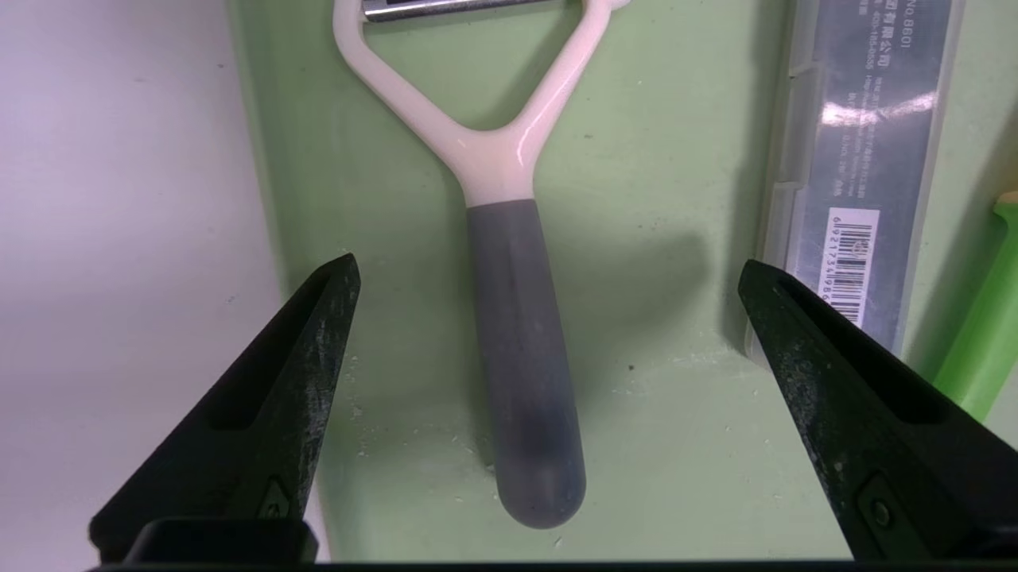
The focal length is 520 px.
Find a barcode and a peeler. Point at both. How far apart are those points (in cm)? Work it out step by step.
Barcode: at (849, 241), depth ≈ 12.7 cm
Peeler: at (489, 157), depth ≈ 12.5 cm
Offset across the image ≈ 9.2 cm
Depth offset = 12.7 − 12.5 = 0.2 cm
Distance = √(offset across the image² + depth offset²) = √(9.2² + 0.2²) = 9.2 cm
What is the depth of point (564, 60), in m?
0.13
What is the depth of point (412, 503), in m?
0.15
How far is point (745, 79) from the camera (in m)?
0.13
